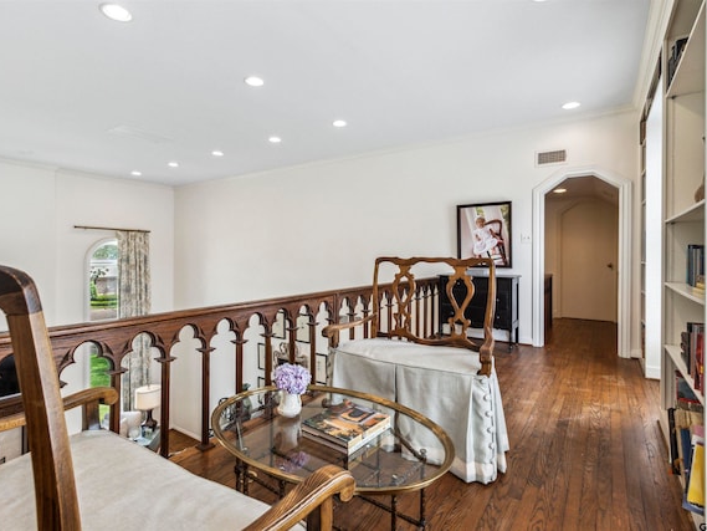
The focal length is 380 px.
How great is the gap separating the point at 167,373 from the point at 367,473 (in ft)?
3.27

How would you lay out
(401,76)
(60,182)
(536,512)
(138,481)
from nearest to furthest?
(138,481)
(536,512)
(401,76)
(60,182)

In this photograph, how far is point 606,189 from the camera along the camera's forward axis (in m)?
5.75

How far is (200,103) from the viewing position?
3.71 metres

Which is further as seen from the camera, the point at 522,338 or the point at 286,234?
the point at 286,234

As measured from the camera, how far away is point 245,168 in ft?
21.5

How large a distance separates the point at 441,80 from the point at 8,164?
6.15 m

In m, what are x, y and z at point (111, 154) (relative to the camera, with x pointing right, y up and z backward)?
(-3.50, 1.60, -5.39)

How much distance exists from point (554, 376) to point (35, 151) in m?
6.82

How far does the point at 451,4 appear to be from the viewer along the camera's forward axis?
2324mm

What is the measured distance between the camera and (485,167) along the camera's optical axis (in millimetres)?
4720

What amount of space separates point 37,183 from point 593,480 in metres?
7.53

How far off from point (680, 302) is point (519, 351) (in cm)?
229

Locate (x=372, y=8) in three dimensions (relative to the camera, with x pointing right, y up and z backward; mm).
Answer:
(111, 1577, -2338)

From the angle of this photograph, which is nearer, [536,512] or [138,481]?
[138,481]

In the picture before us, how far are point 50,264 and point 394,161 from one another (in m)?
5.58

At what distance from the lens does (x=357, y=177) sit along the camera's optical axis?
572cm

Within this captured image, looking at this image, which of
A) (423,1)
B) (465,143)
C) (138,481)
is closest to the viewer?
(138,481)

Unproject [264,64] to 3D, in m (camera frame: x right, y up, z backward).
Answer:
(-0.71, 1.58, -2.97)

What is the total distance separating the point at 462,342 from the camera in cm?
233

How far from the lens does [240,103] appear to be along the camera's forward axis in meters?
3.73

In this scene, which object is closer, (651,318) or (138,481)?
(138,481)

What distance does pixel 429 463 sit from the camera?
133 cm
